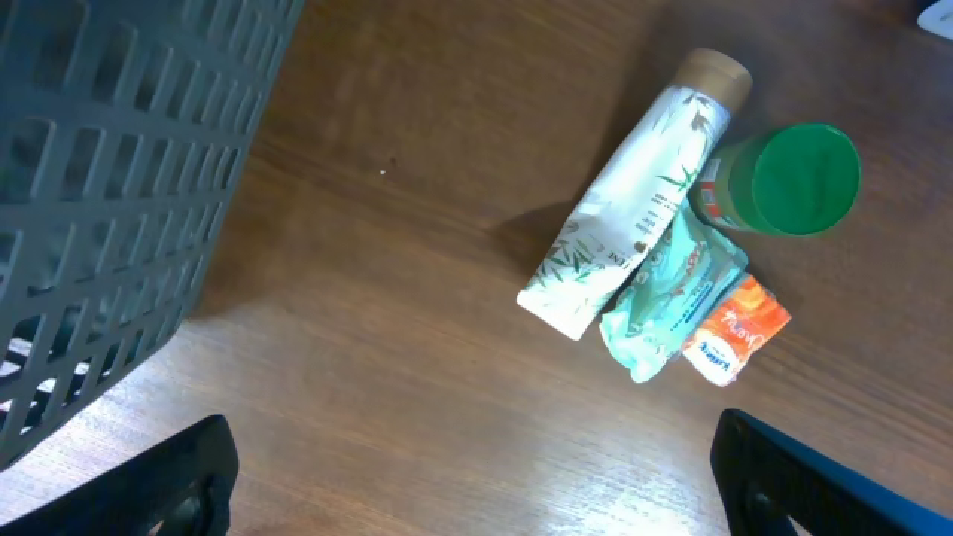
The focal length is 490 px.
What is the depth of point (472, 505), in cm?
39.5
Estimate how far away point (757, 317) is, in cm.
35.0
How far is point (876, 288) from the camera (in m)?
0.38
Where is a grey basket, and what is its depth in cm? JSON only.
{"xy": [137, 79], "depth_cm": 17.6}
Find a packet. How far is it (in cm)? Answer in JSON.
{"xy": [749, 317], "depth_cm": 35.0}
